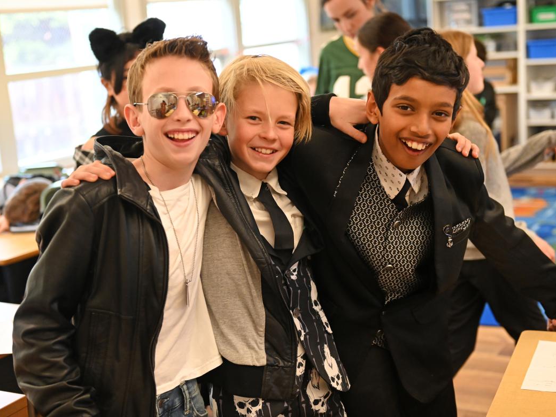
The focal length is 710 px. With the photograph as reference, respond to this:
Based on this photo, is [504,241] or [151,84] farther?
[504,241]

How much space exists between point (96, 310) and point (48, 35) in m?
4.19

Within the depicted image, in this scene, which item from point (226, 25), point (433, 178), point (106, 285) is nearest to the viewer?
point (106, 285)

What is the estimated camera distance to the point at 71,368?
4.51 ft

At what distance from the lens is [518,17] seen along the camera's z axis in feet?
23.8

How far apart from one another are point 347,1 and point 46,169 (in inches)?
72.0

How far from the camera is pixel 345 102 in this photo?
1.82 meters

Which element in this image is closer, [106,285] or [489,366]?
[106,285]

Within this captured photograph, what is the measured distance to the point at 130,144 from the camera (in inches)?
65.3

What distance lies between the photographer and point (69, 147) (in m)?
5.41

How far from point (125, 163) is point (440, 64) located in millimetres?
734

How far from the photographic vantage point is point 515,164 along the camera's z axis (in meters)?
2.97

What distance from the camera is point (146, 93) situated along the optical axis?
4.94 feet

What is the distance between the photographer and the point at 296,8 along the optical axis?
784cm

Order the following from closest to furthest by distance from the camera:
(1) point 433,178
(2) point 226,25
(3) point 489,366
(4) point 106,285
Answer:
1. (4) point 106,285
2. (1) point 433,178
3. (3) point 489,366
4. (2) point 226,25

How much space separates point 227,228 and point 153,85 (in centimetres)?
35

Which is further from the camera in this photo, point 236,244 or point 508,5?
point 508,5

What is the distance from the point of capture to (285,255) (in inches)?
63.4

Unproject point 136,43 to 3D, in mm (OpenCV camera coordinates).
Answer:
(-522, -609, 2611)

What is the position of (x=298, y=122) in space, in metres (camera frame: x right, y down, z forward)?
(0.05, -0.21, 1.70)

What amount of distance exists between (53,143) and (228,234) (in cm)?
405

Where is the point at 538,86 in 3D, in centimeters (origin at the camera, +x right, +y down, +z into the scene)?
(269, -126, 735)

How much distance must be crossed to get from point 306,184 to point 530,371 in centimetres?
67
